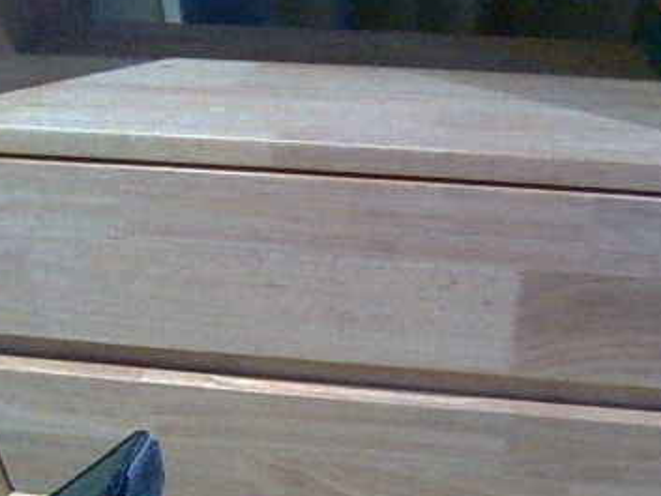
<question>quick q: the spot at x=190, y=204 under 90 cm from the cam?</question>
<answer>Yes.</answer>
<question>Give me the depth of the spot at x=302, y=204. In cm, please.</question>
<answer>Approximately 43.7 cm.</answer>
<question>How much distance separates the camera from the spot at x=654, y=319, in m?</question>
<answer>Approximately 0.430 m.</answer>
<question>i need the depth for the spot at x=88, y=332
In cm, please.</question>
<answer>Approximately 51.4 cm.</answer>
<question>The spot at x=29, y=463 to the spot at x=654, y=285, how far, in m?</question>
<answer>Approximately 0.479 m.</answer>
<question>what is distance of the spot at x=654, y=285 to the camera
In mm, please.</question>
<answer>Approximately 420 mm.</answer>
